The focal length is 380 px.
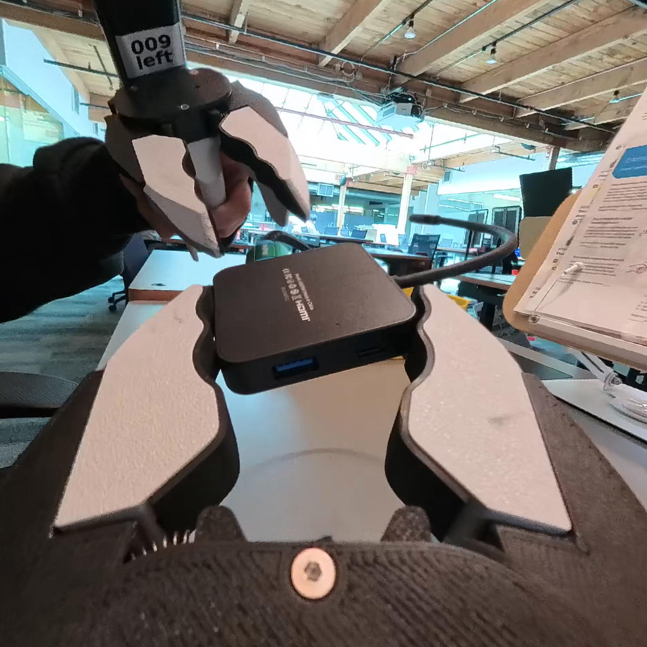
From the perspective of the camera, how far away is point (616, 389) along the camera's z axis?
1.822ft

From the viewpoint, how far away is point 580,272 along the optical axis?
486 millimetres

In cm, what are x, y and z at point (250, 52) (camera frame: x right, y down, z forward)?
(-94.4, -355.2, 476.7)

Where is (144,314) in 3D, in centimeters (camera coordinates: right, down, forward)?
(-34.4, -1.9, 71.4)

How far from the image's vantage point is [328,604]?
0.05 metres

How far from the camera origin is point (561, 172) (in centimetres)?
180.0

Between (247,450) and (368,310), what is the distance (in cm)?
25.3

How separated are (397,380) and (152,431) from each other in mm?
468

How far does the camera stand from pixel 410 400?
0.269ft

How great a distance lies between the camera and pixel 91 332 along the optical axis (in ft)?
9.25

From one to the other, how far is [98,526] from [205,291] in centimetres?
7.4

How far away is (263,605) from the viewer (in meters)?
0.05

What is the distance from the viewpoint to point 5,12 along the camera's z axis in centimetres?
380.9

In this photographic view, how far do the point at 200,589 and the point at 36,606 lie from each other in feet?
0.07

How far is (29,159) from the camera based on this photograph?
4708 millimetres

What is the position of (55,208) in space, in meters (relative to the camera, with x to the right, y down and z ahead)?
(-0.217, -0.093, 0.295)
